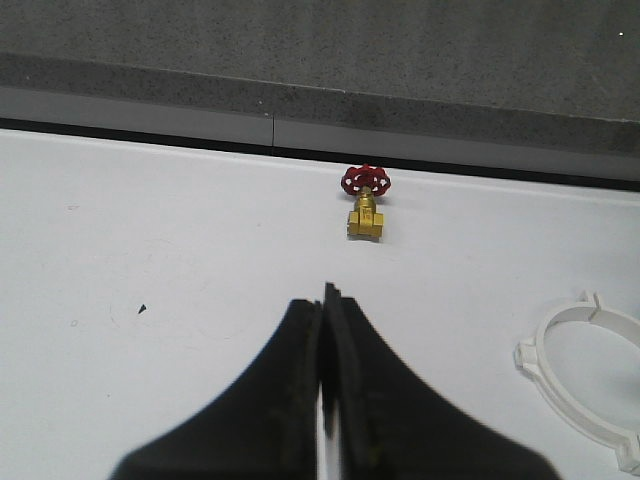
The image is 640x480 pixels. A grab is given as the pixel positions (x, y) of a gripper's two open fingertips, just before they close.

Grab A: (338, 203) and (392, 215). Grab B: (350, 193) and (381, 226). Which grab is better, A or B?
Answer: A

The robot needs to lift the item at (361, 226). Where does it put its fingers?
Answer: [[345, 201], [386, 208]]

